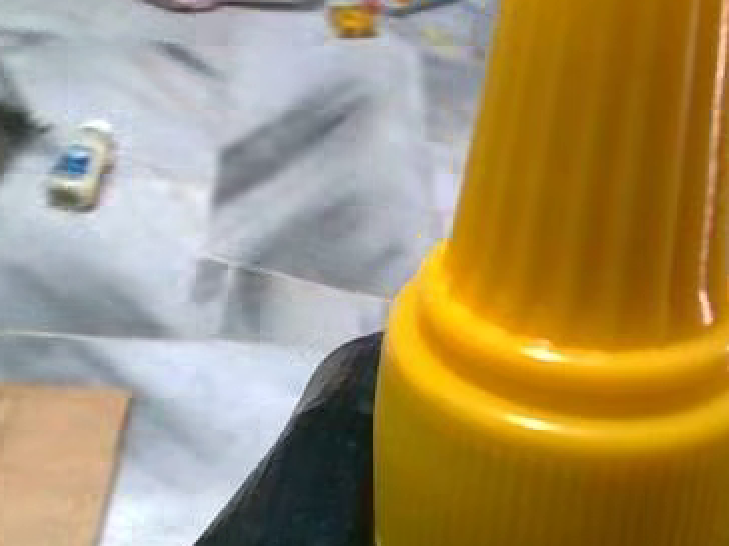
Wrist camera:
From the viewpoint of this photo, the yellow-capped sauce bottle at (573, 315) is 5.4 cm away.
Measured from the camera, the surface at (253, 153) sits behind the surface at (83, 255) by 16.8 cm.
The camera sees the surface at (183, 151) at a depth of 120.0 cm.
The surface at (305, 483) is at a depth of 6.5 cm.
The distance from the camera to the surface at (385, 403) is 6.1 cm.
Looking at the surface at (183, 141) and the surface at (161, 515), the camera sits closer to the surface at (161, 515).
Measured point to point, the surface at (161, 515) and the surface at (183, 151) are 54.7 cm apart.
